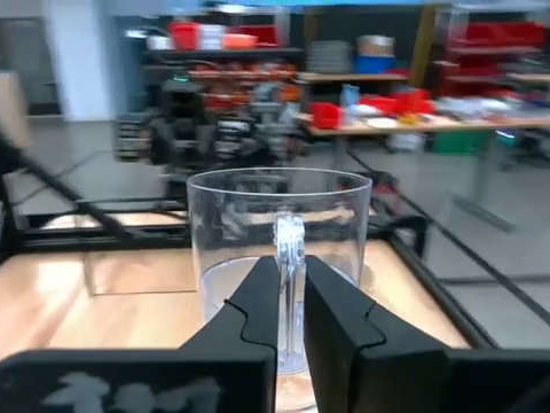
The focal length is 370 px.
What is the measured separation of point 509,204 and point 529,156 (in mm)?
1492

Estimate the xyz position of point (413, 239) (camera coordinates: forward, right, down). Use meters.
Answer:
(0.732, 0.265, 0.063)

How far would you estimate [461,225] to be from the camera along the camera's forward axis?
2.78m

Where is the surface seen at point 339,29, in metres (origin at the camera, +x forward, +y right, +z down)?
(4.478, 0.768, -2.120)

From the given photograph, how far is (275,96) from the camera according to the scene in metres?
2.19

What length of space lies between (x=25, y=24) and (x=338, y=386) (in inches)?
225.61

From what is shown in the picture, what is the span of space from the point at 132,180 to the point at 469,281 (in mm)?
2864

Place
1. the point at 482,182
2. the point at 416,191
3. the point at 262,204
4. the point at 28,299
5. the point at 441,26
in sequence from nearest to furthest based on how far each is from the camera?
the point at 262,204 < the point at 28,299 < the point at 482,182 < the point at 416,191 < the point at 441,26

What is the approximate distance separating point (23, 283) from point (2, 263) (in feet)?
0.32

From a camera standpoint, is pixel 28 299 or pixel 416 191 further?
pixel 416 191

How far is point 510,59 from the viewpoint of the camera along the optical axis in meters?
4.55

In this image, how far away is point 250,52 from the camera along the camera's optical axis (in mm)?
2113

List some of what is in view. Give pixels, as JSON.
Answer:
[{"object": "glass wall", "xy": [287, 246]}]

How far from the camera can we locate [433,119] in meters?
2.48

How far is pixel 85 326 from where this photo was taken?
0.42 meters

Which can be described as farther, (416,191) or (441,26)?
(441,26)

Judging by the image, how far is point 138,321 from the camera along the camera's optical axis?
0.43m

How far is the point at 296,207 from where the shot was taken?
117mm
